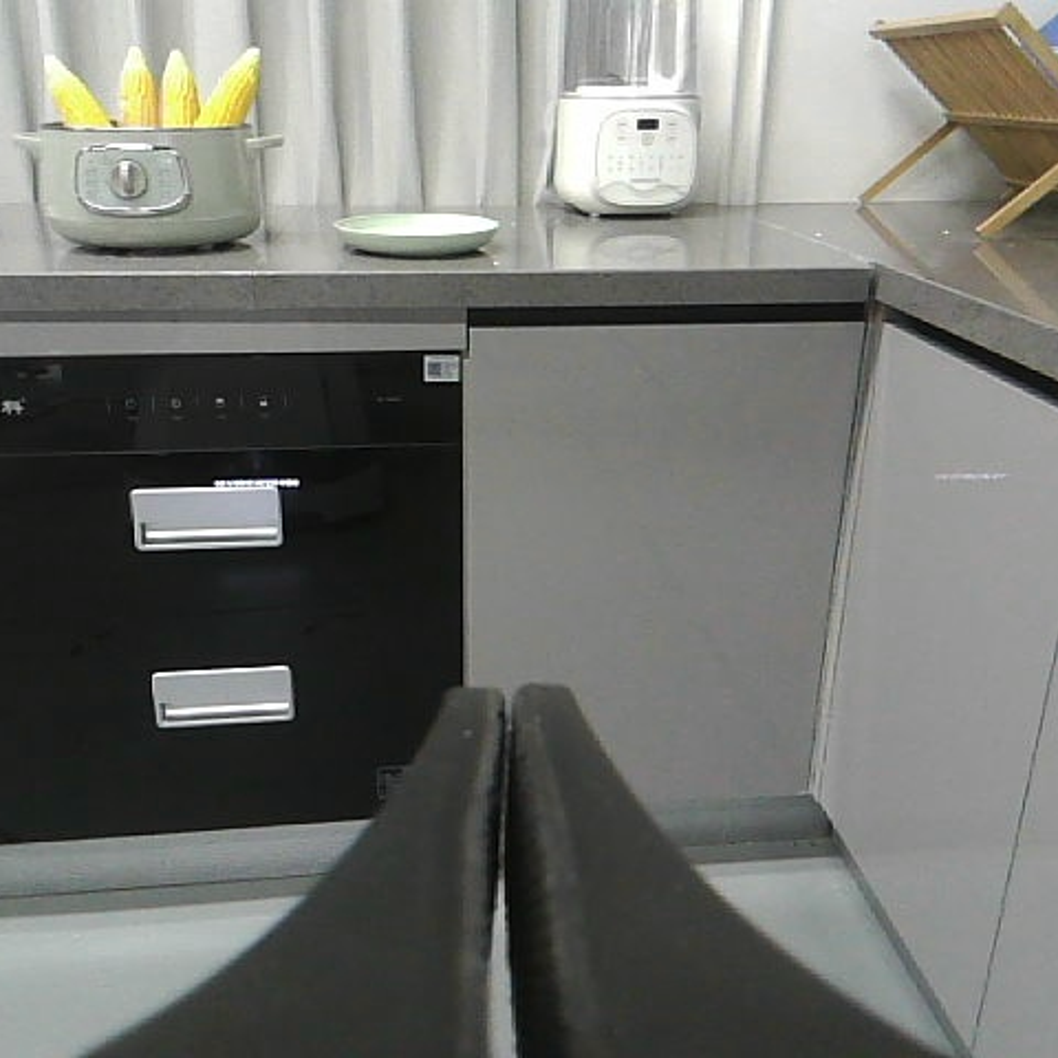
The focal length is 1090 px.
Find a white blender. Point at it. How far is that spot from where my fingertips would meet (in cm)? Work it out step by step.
Where the fingertips would meet: pixel (516, 766), depth ≈ 12.0 cm
White blender: pixel (627, 111), depth ≈ 155.7 cm
Ahead = object depth - fingertip depth = 155.7 - 12.0 = 143.7 cm
Right of the fingertips ≈ 15.7 cm
Down from the fingertips ≈ -57.1 cm
Total distance = sqrt(ahead^2 + right^2 + down^2) = sqrt(143.7^2 + 15.7^2 + (-57.1)^2) = 155.4 cm
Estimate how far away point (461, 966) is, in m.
0.07
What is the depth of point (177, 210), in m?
1.22
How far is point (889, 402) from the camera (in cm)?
122.4
